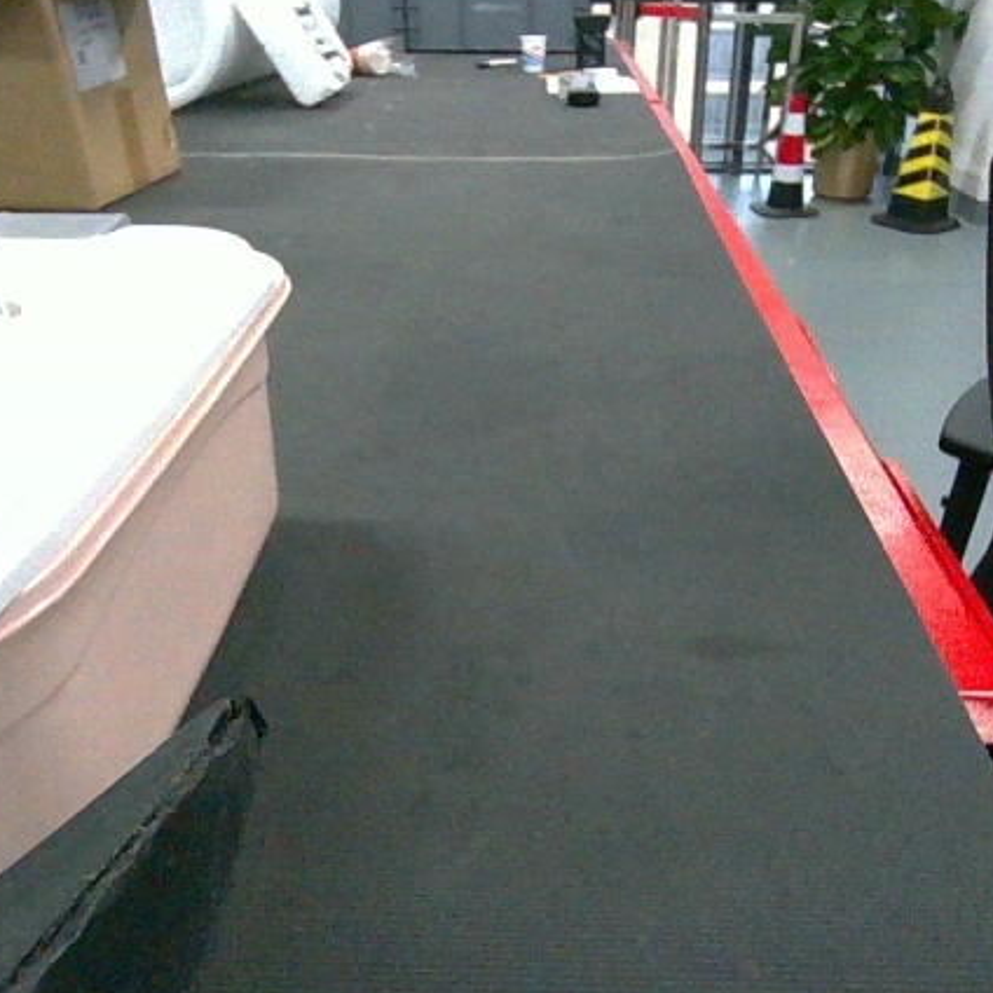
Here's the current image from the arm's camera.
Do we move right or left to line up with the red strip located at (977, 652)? right
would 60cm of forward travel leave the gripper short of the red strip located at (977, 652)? no
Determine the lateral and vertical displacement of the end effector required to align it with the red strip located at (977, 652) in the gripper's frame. 19.3cm to the right, then 21.1cm down
